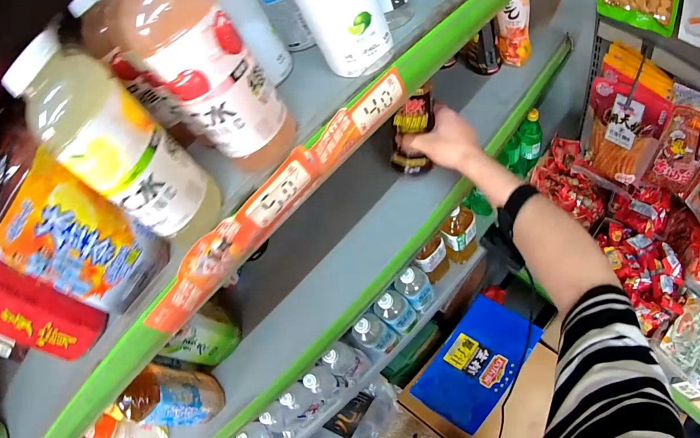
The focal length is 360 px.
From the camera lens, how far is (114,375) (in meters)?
0.26

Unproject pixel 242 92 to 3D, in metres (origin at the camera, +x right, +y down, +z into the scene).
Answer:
(-0.074, -0.086, 0.223)

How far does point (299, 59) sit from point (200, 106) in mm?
188

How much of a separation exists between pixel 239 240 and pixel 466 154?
0.972 feet

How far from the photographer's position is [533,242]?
0.35 m

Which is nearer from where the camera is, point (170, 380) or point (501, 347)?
point (170, 380)

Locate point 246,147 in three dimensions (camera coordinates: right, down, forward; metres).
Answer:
(-0.078, -0.054, 0.257)

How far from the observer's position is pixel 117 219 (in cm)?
22.1

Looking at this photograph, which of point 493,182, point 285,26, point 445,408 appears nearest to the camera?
point 285,26

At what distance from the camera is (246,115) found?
0.24 meters

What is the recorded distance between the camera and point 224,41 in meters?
0.20

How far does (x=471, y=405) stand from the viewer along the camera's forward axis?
0.66 m

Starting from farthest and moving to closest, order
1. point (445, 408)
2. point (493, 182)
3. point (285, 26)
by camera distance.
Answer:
point (445, 408)
point (493, 182)
point (285, 26)

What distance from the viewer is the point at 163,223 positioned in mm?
236

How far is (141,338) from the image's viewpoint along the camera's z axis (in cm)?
26.2

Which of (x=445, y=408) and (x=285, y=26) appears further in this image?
(x=445, y=408)

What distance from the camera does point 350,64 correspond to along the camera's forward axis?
290mm

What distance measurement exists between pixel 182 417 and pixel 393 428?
1011 mm

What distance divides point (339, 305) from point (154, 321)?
0.30m

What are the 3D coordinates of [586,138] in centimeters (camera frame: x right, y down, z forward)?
(48.8, -15.5, 59.6)

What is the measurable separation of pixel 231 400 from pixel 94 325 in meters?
0.31

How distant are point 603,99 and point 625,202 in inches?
13.12
